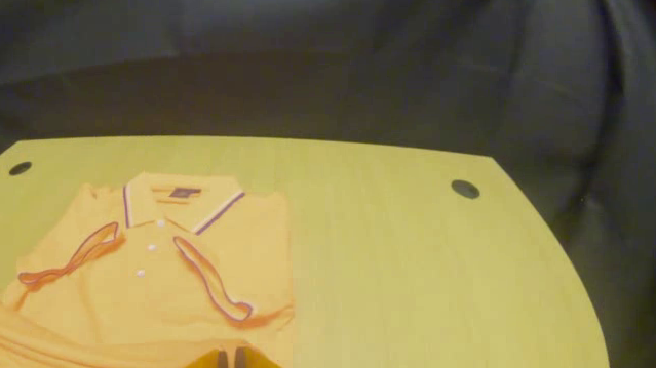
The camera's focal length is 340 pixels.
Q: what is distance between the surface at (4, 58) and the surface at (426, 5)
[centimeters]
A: 91.6 centimetres.
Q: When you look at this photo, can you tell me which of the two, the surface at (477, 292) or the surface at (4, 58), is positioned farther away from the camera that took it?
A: The surface at (4, 58).
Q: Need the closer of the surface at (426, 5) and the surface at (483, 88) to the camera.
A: The surface at (426, 5).
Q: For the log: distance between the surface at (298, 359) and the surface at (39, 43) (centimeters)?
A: 80.8 centimetres.
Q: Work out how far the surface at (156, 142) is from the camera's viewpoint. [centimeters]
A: 56.1 centimetres.
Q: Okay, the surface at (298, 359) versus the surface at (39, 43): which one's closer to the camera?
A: The surface at (298, 359).
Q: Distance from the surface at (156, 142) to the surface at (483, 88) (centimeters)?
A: 65.6 centimetres.
